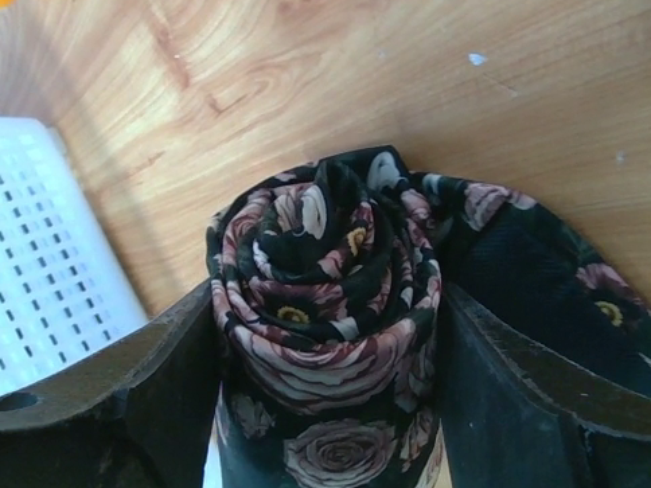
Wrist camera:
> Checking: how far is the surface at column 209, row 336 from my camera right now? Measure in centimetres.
12.2 cm
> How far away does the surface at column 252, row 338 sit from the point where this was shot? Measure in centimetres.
11.4 cm
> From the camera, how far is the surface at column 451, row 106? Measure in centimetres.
13.6 cm
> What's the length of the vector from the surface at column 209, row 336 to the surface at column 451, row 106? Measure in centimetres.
7.6 cm
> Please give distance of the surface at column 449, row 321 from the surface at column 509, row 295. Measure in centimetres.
1.8 cm
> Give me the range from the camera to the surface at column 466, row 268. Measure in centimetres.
13.8 cm
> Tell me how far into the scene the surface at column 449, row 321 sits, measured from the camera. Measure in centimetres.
12.4 cm
